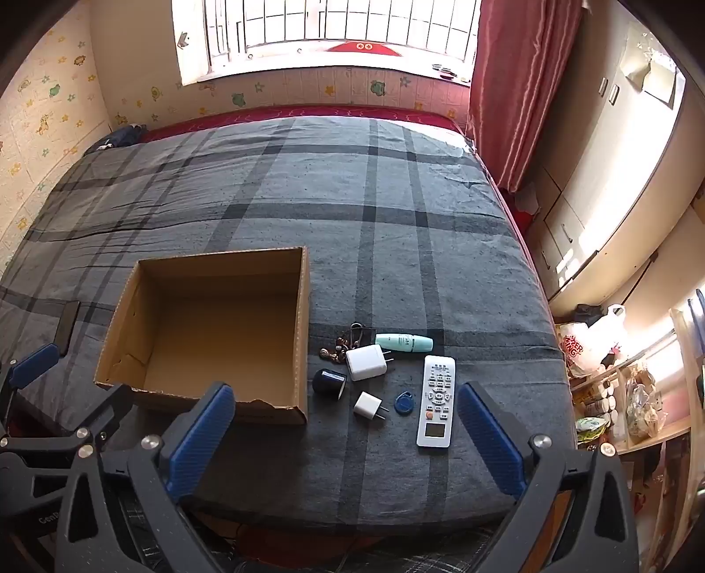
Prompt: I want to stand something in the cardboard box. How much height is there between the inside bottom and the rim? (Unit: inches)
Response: 4.3 inches

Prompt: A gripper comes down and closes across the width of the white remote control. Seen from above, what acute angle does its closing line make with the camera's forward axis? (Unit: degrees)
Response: 81 degrees

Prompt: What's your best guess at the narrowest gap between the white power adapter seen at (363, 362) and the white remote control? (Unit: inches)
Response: 2.0 inches

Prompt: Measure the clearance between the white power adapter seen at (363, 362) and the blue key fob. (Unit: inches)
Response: 1.5 inches

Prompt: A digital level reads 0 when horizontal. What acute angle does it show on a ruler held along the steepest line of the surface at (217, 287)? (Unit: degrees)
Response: 87 degrees

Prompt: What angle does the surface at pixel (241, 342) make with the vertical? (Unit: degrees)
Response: 90 degrees

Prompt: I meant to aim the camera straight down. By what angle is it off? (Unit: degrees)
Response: 36 degrees

